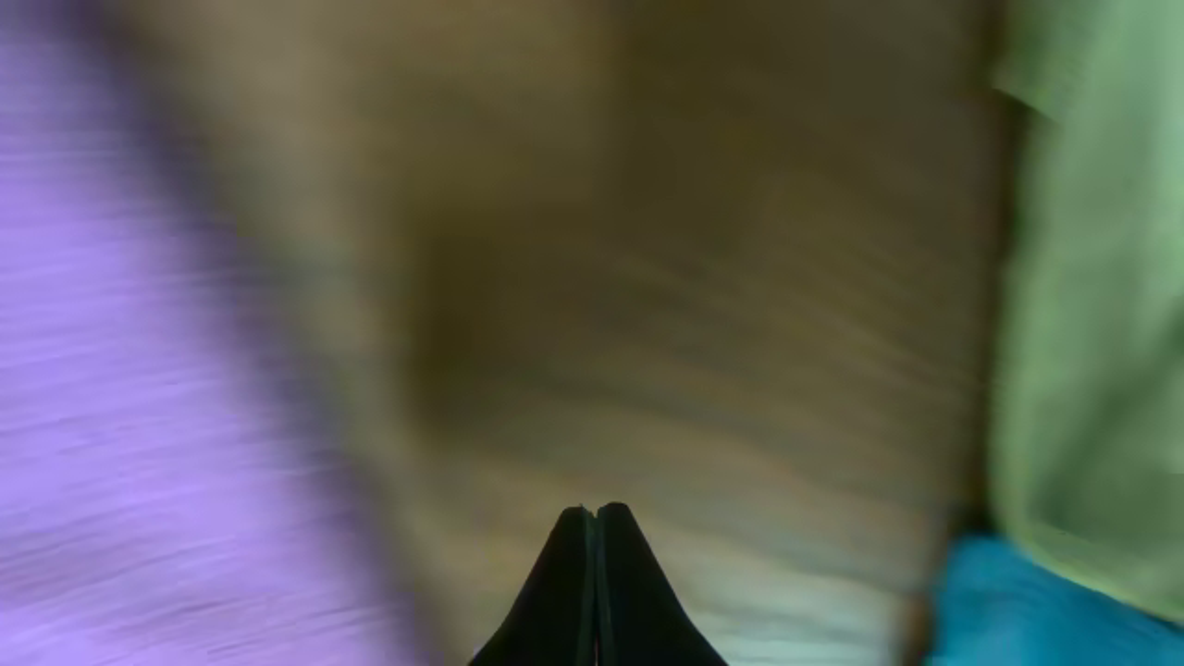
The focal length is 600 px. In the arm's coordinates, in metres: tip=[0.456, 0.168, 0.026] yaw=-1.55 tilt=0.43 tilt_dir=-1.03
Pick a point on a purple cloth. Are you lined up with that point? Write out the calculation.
Purple cloth: pixel (187, 557)
Going straight down, the gripper lands at: (524, 461)
Offset right in the picture ≈ -0.063 m
Offset up in the picture ≈ -0.010 m
Picture right, in the arm's axes = (cos(yaw), sin(yaw)) = (cos(-1.55), sin(-1.55)) = (0.021, -1.000)
Picture up, in the arm's axes = (-sin(yaw), cos(yaw)) = (1.000, 0.021)
Move = offset right × picture right + offset up × picture up = -0.063 × (0.021, -1.000) + (-0.010) × (1.000, 0.021) = (-0.011, 0.063) m
Goal = tip + move = (0.456, 0.168) + (-0.011, 0.063) = (0.445, 0.231) m
Length of the move = √((-0.011)² + 0.063²) = 0.064 m
Lined up (within 0.02 m)? 0.064 ≥ 0.02, so no
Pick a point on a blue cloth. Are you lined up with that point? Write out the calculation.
Blue cloth: pixel (1022, 618)
Going straight down, the gripper lands at: (524, 461)
Offset right in the picture ≈ 0.161 m
Offset up in the picture ≈ -0.076 m
Picture right, in the arm's axes = (cos(yaw), sin(yaw)) = (cos(-1.55), sin(-1.55)) = (0.021, -1.000)
Picture up, in the arm's axes = (-sin(yaw), cos(yaw)) = (1.000, 0.021)
Move = offset right × picture right + offset up × picture up = 0.161 × (0.021, -1.000) + (-0.076) × (1.000, 0.021) = (-0.073, -0.163) m
Goal = tip + move = (0.456, 0.168) + (-0.073, -0.163) = (0.383, 0.005) m
Length of the move = √((-0.073)² + (-0.163)²) = 0.179 m
Lined up (within 0.02 m)? 0.179 ≥ 0.02, so no
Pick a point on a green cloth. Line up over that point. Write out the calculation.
Green cloth: pixel (1086, 441)
Going straight down, the gripper lands at: (524, 461)
Offset right in the picture ≈ 0.180 m
Offset up in the picture ≈ -0.019 m, ignoring height (the point only appears above the landing spot because of the viewpoint)
Picture right, in the arm's axes = (cos(yaw), sin(yaw)) = (cos(-1.55), sin(-1.55)) = (0.021, -1.000)
Picture up, in the arm's axes = (-sin(yaw), cos(yaw)) = (1.000, 0.021)
Move = offset right × picture right + offset up × picture up = 0.180 × (0.021, -1.000) + (-0.019) × (1.000, 0.021) = (-0.015, -0.180) m
Goal = tip + move = (0.456, 0.168) + (-0.015, -0.180) = (0.441, -0.012) m
Length of the move = √((-0.015)² + (-0.180)²) = 0.181 m
Lined up to begin with (within 0.02 m)? 0.181 ≥ 0.02, so no
